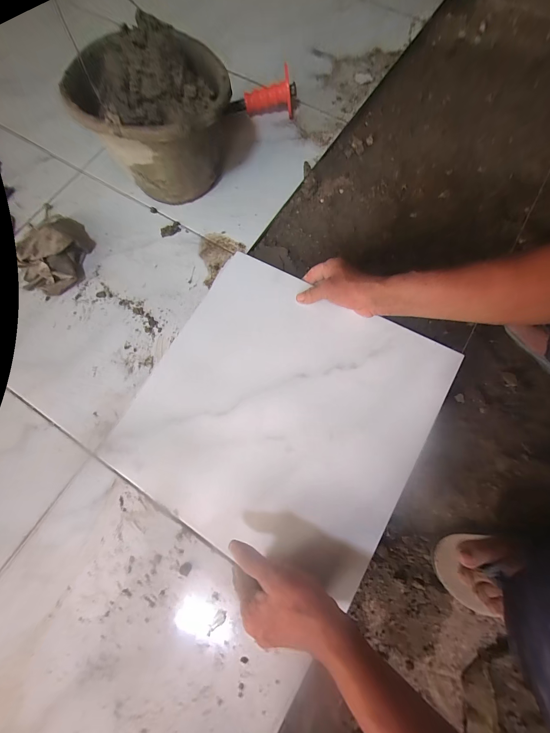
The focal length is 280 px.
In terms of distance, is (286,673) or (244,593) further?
(286,673)

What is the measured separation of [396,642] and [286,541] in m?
0.22

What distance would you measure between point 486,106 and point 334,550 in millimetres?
989

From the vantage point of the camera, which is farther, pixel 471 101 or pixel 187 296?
pixel 471 101

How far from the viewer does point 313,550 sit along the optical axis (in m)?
0.35

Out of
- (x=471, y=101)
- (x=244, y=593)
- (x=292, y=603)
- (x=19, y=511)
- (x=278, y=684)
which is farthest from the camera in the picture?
(x=471, y=101)

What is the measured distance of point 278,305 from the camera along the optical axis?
0.44 m

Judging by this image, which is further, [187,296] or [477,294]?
[187,296]

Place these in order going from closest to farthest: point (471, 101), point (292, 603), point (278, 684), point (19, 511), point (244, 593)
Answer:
point (292, 603), point (244, 593), point (278, 684), point (19, 511), point (471, 101)

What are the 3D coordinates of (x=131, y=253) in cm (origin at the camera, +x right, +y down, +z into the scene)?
(-26.4, -20.7, 50.1)

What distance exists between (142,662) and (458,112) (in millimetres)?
1164

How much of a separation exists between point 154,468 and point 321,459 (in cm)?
24.0

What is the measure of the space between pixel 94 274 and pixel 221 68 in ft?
1.27

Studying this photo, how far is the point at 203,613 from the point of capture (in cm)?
35.4

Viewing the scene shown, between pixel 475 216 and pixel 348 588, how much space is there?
26.66 inches

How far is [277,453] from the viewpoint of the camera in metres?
0.38

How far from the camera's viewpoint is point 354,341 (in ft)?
1.36

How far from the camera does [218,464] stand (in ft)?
1.27

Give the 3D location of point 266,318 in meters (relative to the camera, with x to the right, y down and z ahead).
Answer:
(-0.015, -0.078, 0.446)

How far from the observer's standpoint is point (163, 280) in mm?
484

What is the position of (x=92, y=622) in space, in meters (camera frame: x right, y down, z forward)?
(-0.234, 0.328, 0.355)

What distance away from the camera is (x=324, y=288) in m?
0.39

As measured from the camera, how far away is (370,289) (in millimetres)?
356
